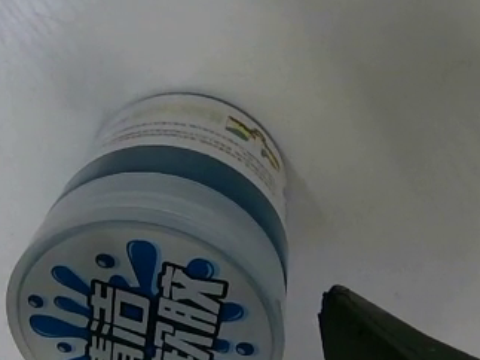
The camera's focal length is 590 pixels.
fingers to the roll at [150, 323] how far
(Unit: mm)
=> 22 millimeters
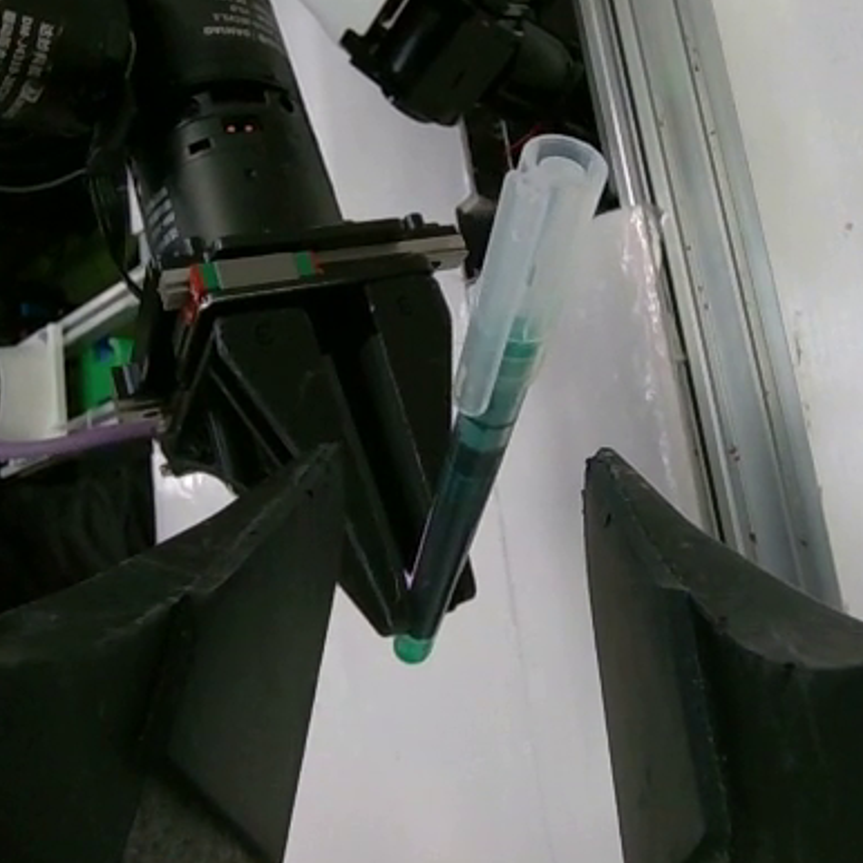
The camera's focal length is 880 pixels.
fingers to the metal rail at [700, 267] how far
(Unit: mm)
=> 382 millimeters
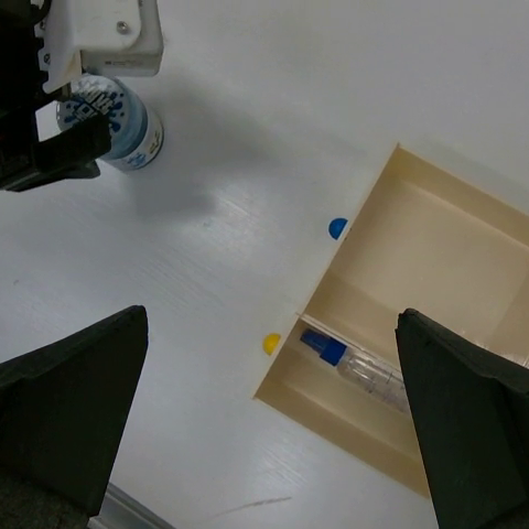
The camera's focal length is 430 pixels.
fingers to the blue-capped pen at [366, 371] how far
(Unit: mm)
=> 251 millimeters
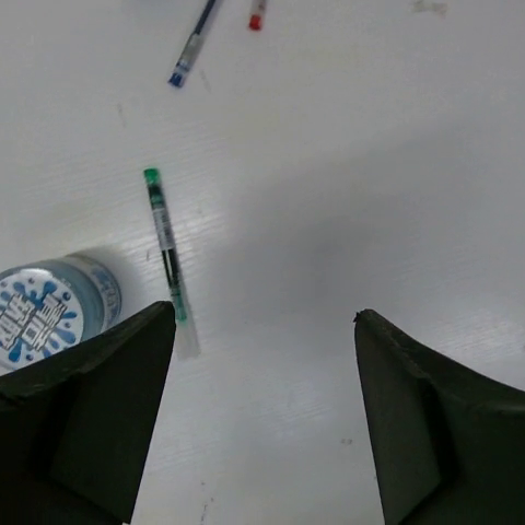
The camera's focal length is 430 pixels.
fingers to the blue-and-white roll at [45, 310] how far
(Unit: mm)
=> 160 millimeters
